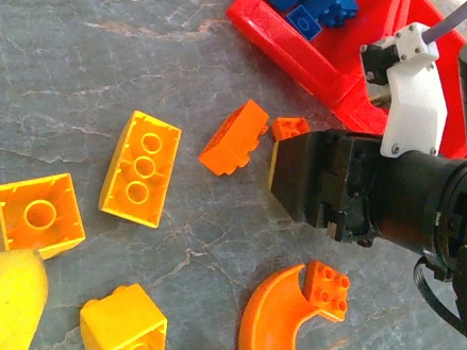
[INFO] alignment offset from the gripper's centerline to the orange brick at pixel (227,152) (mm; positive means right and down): (-13, 68)
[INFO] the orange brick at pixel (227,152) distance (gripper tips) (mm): 177
